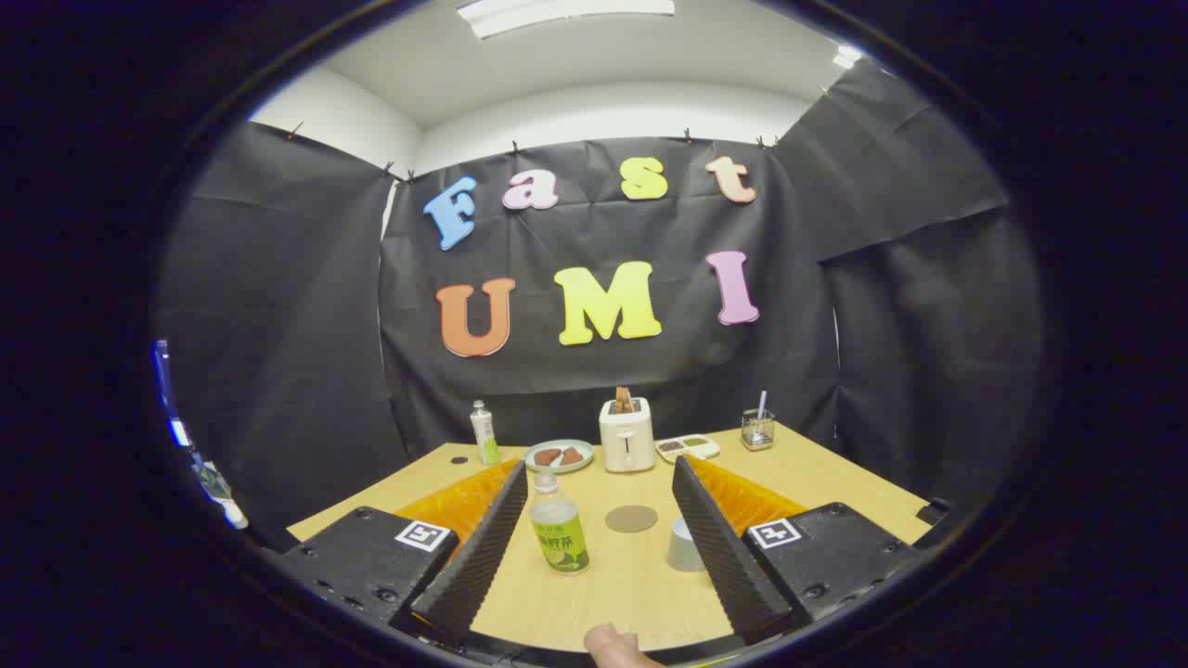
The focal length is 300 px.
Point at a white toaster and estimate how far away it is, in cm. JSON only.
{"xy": [628, 453], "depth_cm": 64.9}
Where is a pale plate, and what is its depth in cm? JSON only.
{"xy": [562, 443], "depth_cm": 83.4}
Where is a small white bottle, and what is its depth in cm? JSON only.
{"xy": [480, 416], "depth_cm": 71.8}
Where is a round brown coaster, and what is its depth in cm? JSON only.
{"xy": [633, 518], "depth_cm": 44.3}
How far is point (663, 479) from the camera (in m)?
0.594
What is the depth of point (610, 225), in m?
1.037
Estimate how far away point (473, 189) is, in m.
1.033
